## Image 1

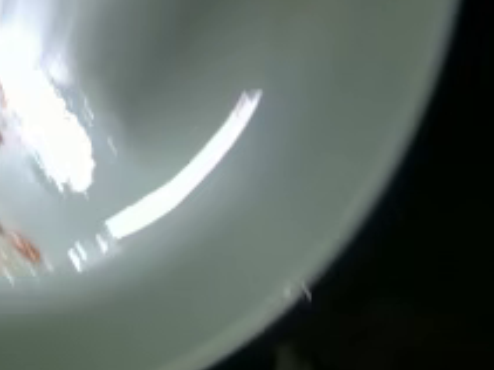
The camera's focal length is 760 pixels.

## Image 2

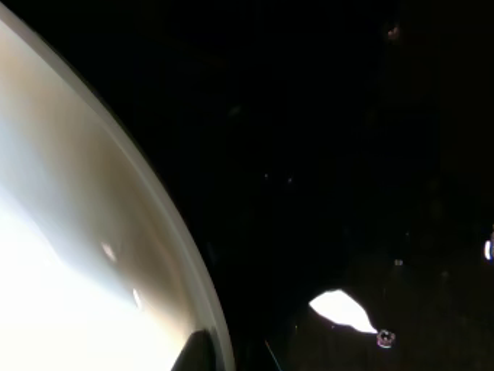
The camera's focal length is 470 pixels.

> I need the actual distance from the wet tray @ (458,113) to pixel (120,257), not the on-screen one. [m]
0.067 metres
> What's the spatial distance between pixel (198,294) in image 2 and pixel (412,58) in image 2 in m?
0.058 metres
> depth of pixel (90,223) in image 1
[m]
0.120 metres
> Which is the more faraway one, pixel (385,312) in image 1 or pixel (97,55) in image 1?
pixel (385,312) in image 1
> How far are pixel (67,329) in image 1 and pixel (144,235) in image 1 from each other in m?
0.022 metres
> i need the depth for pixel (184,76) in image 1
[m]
0.102 metres
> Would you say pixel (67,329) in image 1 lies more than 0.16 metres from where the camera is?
no
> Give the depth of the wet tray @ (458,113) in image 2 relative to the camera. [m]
0.079 metres
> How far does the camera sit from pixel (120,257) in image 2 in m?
0.094 metres
